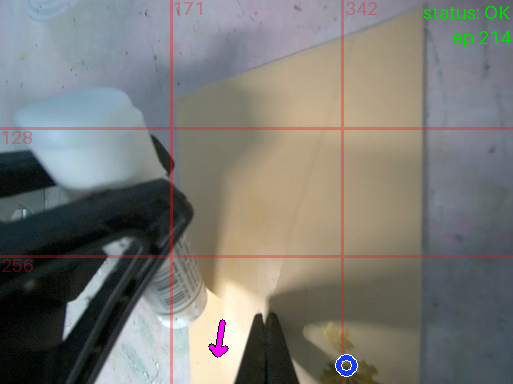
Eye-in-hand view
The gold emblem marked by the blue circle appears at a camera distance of 3 inches.
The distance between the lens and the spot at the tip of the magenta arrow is 5 inches.
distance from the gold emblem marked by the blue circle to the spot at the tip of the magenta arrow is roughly 3 inches
